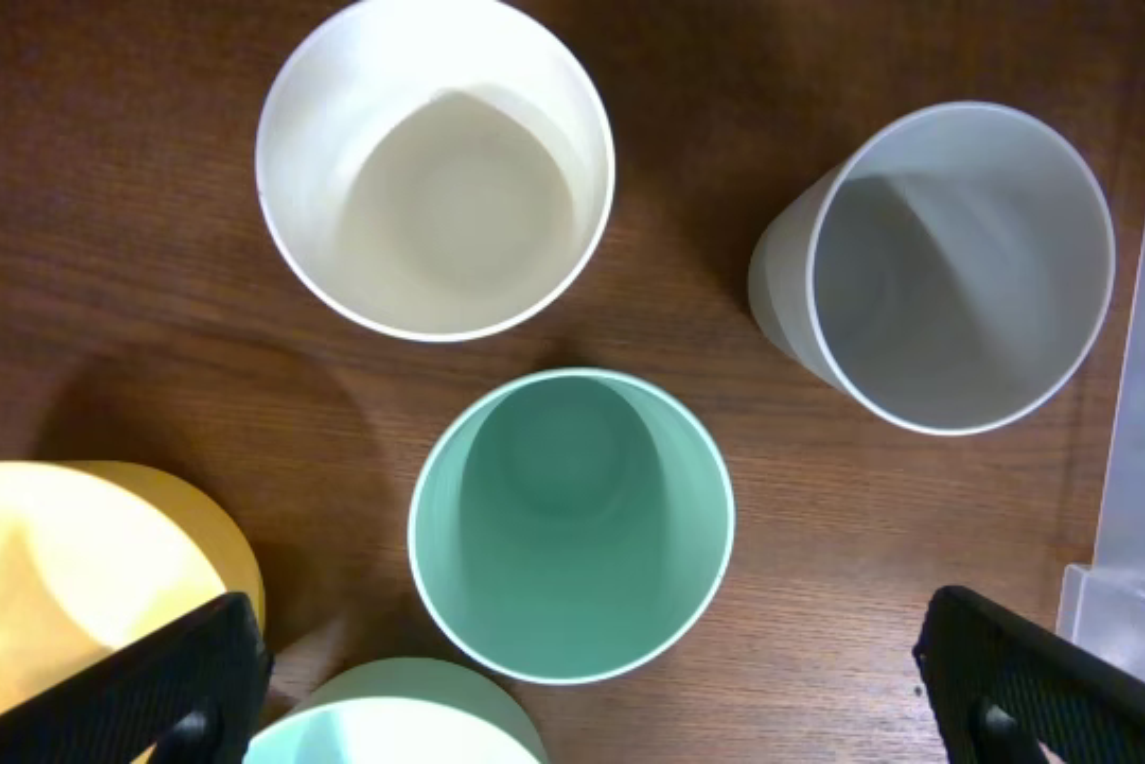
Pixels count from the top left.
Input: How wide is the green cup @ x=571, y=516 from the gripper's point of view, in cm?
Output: Approximately 7.6 centimeters
